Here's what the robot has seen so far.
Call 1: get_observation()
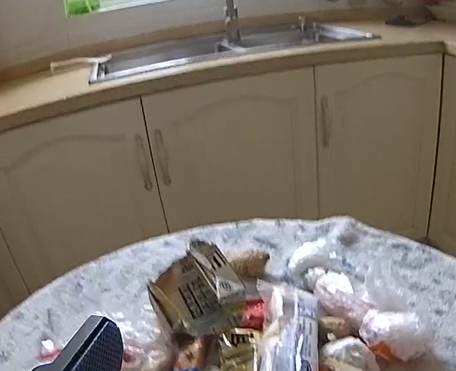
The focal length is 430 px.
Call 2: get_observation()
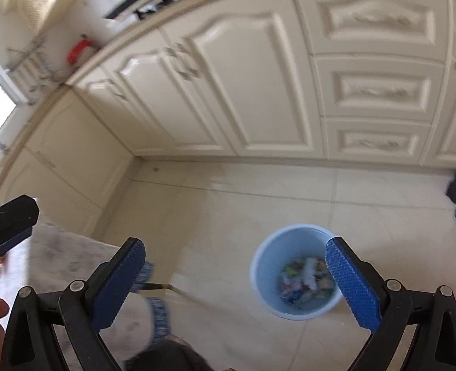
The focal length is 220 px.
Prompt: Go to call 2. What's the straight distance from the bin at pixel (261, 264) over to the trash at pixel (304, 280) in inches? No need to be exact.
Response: 8 inches

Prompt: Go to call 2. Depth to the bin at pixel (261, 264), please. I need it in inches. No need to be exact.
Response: 22 inches

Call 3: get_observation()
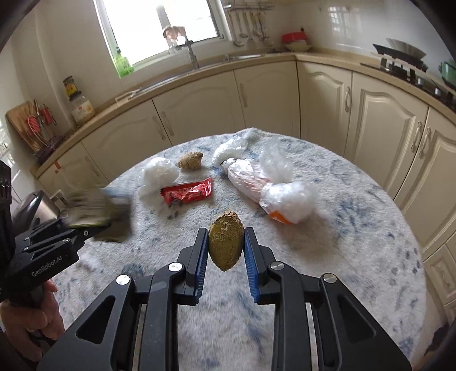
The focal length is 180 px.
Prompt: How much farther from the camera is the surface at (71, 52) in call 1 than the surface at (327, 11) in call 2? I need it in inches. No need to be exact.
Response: 40 inches

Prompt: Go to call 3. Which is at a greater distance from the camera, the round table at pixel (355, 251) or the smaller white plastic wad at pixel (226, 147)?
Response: The smaller white plastic wad

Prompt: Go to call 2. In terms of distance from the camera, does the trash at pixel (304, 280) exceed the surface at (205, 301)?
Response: No

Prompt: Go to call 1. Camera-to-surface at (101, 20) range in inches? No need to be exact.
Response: 53 inches

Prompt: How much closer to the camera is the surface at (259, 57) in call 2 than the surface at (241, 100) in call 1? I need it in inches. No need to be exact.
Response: 18 inches

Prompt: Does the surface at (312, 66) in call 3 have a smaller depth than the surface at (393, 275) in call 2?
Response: No

